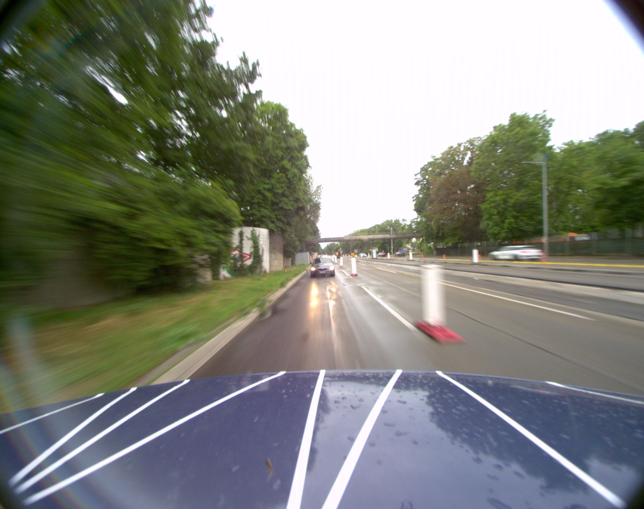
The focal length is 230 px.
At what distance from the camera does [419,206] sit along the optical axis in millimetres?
56573

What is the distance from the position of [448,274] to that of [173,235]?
1489 centimetres

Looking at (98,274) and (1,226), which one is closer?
(1,226)

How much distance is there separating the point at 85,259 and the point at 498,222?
1584 inches

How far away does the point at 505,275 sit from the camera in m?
12.2

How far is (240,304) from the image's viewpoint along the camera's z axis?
708 centimetres

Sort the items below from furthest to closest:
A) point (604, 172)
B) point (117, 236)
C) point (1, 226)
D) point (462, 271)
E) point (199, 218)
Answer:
point (604, 172) → point (462, 271) → point (199, 218) → point (117, 236) → point (1, 226)

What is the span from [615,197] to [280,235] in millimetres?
29977

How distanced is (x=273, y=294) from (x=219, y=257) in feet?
8.24

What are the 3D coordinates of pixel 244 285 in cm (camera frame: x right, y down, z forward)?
(-393, 144, 1127)

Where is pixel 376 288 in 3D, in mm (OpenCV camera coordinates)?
(2454, 1428, 10349)

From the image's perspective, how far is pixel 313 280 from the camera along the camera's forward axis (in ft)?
49.4

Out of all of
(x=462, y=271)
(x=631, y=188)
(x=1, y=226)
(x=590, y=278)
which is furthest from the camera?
(x=631, y=188)

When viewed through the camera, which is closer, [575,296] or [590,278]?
[575,296]

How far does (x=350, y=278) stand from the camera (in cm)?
1450

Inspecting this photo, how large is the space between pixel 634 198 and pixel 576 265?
999cm

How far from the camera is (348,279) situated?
1418 cm

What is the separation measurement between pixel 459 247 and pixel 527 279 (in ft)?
130

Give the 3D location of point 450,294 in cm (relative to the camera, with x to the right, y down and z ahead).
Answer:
(457, 136, 815)

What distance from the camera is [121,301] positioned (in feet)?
24.9

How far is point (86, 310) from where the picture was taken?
661cm

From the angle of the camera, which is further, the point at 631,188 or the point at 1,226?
the point at 631,188

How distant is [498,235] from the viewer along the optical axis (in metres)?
31.3
